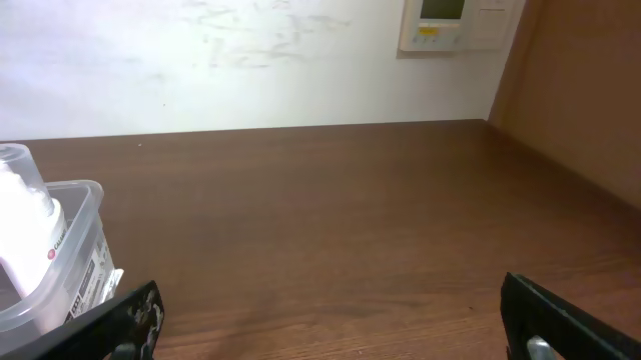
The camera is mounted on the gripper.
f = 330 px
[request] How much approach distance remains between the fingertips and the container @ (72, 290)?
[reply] about 8.3 cm
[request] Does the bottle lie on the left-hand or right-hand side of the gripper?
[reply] left
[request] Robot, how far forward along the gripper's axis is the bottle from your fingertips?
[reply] about 10.1 cm
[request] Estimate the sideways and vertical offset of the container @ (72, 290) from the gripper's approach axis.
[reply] 15.6 cm to the left, 7.8 cm down
